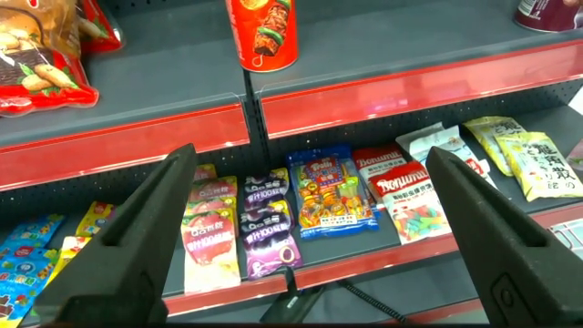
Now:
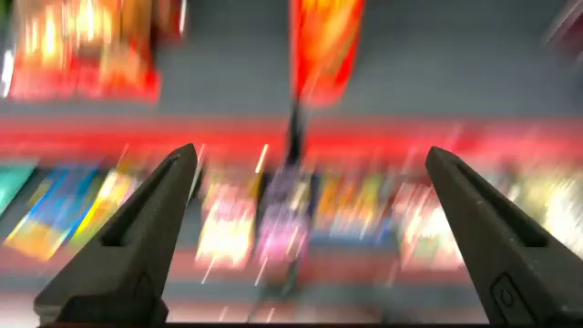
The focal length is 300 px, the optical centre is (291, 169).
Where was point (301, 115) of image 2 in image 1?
[255, 83]
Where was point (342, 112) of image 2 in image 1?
[298, 73]
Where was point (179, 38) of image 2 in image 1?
[116, 44]
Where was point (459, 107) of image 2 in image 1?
[411, 47]
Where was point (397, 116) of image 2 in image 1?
[353, 65]
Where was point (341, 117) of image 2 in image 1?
[297, 77]
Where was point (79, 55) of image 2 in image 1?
out of view
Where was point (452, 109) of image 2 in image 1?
[405, 50]
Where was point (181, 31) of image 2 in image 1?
[117, 41]
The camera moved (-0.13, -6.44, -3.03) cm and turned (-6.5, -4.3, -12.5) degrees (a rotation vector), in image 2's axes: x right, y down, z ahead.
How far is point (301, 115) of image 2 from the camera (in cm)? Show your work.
In image 1: (255, 83)
Lens distortion: small
Without the rotation = (255, 83) rotated by (6.5, 4.3, 12.5) degrees = (300, 42)
Disparity in y = 42 - 115 = -73 px
Pixels from centre = 42 - 169 = -127 px
Depth = (focal length × move down - pixels from centre × move ahead) / disparity = (300 × (-6.44) - (-127) × (-3.03)) / (-73) = (-1932 - 384.81) / (-73) = -2316.81 / (-73) = 31.7 cm
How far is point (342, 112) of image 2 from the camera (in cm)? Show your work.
In image 1: (298, 73)
Lens distortion: small
Without the rotation = (298, 73) rotated by (6.5, 4.3, 12.5) degrees = (347, 40)
Disparity in y = 40 - 112 = -72 px
Pixels from centre = 40 - 169 = -129 px
Depth = (focal length × move down - pixels from centre × move ahead) / disparity = (300 × (-6.44) - (-129) × (-3.03)) / (-72) = (-1932 - 390.87) / (-72) = -2322.87 / (-72) = 32.3 cm
